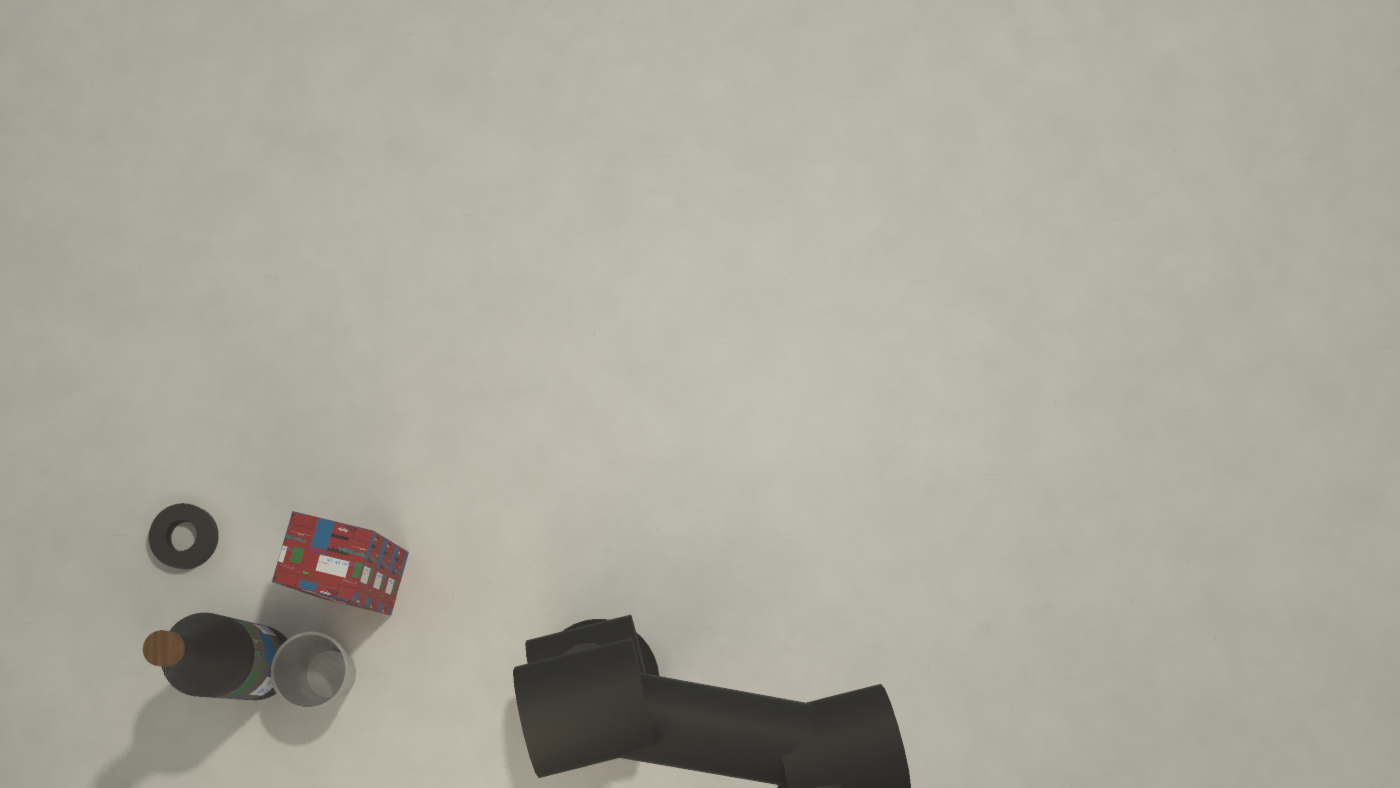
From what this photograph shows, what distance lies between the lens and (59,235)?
174.4 cm

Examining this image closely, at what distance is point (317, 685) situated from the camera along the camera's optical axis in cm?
164.2

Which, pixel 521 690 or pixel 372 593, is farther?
pixel 372 593

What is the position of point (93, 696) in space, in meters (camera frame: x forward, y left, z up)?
(1.644, 0.618, -0.308)

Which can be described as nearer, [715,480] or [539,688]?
[539,688]

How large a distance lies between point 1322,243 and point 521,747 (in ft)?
3.293

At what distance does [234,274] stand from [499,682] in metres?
0.524

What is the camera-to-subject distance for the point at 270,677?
5.166 feet

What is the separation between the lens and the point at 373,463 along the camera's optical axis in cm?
169.2

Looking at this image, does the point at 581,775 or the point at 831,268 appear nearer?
the point at 581,775

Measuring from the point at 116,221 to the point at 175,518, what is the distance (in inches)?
13.34

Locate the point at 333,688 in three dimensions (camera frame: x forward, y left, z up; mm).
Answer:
(1641, 373, -300)

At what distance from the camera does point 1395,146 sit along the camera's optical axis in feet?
5.781

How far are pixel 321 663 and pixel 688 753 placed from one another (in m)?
0.495

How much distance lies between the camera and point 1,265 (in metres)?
1.737

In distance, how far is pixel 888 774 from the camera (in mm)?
1342

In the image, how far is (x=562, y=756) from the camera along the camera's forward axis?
1.304 m
